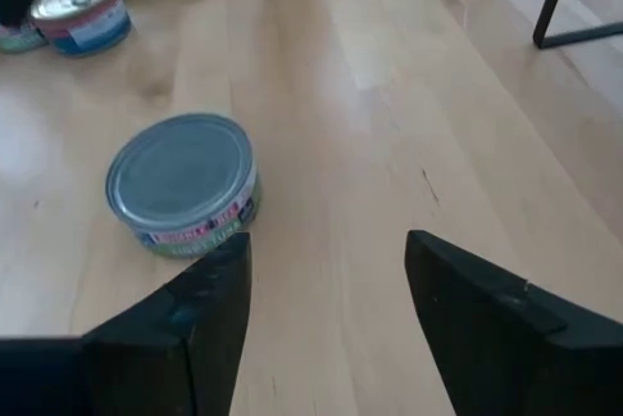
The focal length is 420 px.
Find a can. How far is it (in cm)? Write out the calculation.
Position in the image: (182, 186)
Edges: (126, 223), (249, 143)
Size in pixels = sqrt((249 - 126)**2 + (223 - 143)**2) = 147 px
Physical size ~ 8.0 cm
Distance from the camera = focal length * physical size / size in pixels = 420 * 8.0 / 147 = 22.9 cm
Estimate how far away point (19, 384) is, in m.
0.035
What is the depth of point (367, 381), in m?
0.183
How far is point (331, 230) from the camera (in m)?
0.235
